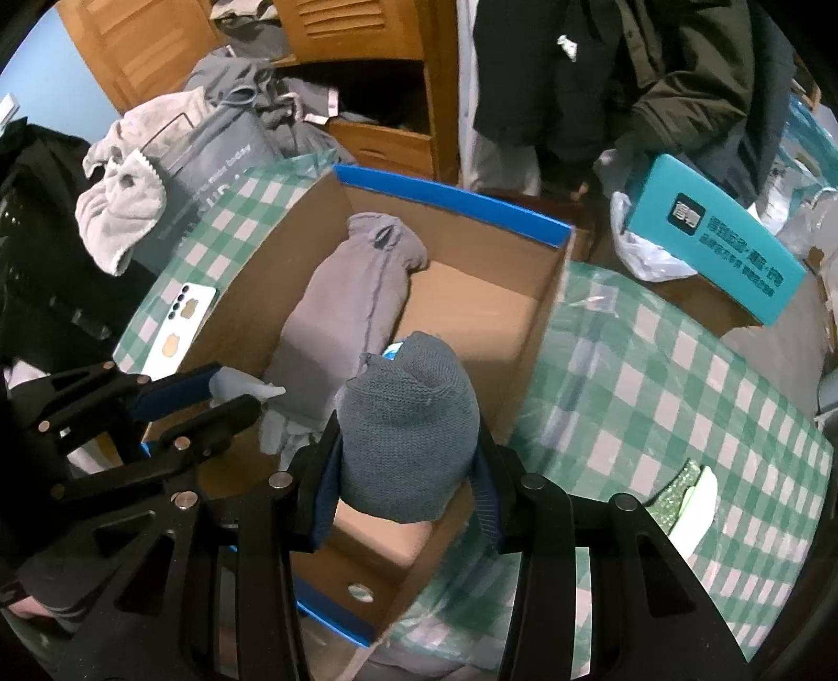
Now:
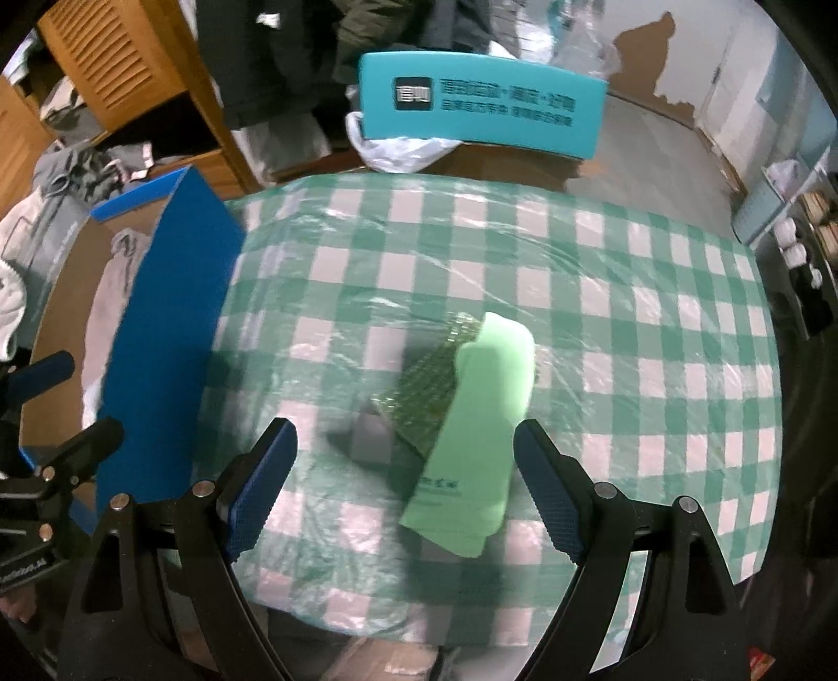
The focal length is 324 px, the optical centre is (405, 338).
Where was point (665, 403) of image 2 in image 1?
[750, 550]
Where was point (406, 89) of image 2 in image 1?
[683, 207]
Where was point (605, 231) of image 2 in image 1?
[773, 418]
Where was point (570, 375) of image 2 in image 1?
[721, 519]
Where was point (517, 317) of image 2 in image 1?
[714, 470]
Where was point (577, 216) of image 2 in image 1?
[765, 402]
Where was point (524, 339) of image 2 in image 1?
[714, 490]
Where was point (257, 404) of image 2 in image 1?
hidden
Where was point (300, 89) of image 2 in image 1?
[574, 137]
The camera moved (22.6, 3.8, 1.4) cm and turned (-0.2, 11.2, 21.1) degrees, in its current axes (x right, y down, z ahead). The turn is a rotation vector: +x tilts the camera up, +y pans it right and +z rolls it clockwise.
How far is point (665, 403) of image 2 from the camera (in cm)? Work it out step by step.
In image 1: (750, 550)
Lens distortion: too large to triangulate
Estimated depth ≈ 21.4 cm
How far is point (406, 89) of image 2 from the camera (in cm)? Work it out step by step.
In image 1: (683, 207)
Lens distortion: too large to triangulate
Estimated depth ≈ 33.6 cm
